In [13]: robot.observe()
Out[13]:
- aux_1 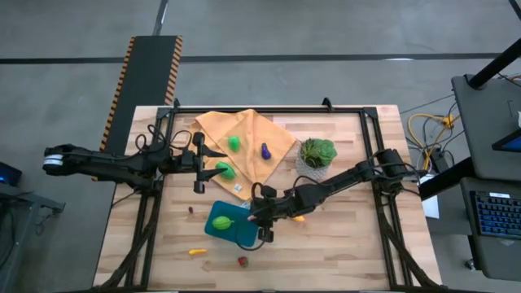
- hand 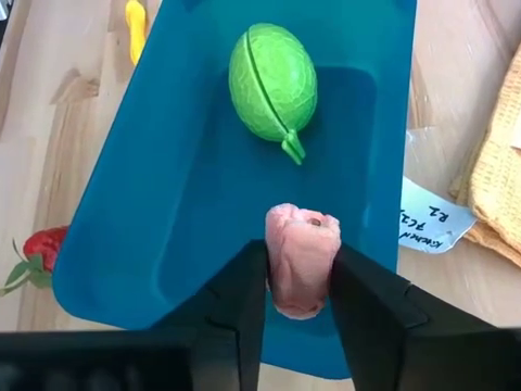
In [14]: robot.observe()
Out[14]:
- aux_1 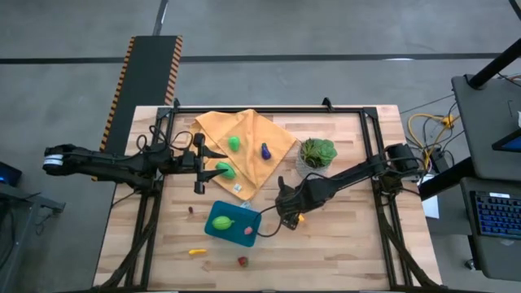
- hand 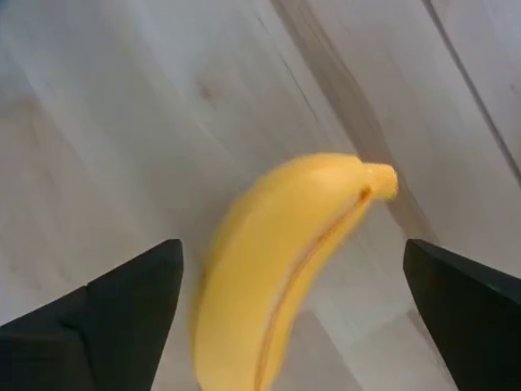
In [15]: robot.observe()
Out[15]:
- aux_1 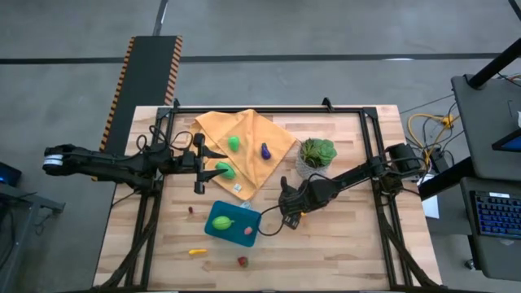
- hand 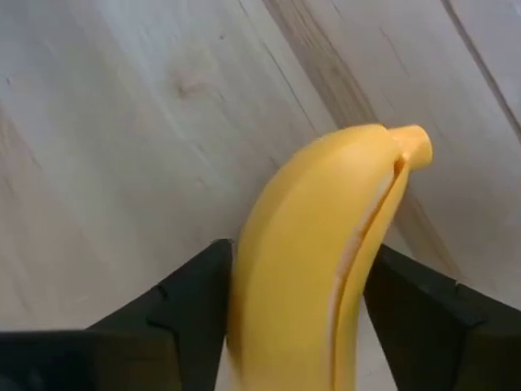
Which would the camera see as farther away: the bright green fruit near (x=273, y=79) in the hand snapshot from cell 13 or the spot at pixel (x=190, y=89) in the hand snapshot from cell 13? spot at pixel (x=190, y=89) in the hand snapshot from cell 13
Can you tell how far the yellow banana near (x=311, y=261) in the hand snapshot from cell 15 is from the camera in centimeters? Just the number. 7.7
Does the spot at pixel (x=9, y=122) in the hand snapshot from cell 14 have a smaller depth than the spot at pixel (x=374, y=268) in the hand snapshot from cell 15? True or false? False
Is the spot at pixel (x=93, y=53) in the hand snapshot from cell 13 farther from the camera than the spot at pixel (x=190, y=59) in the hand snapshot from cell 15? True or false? True
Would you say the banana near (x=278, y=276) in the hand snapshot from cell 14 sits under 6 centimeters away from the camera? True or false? False
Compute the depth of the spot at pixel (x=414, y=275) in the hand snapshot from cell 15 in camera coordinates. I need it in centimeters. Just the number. 7.9
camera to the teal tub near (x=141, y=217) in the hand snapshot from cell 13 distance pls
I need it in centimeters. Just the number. 18.2
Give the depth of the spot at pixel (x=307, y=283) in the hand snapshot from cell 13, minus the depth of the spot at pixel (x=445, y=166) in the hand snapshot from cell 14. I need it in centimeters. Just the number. -2.7
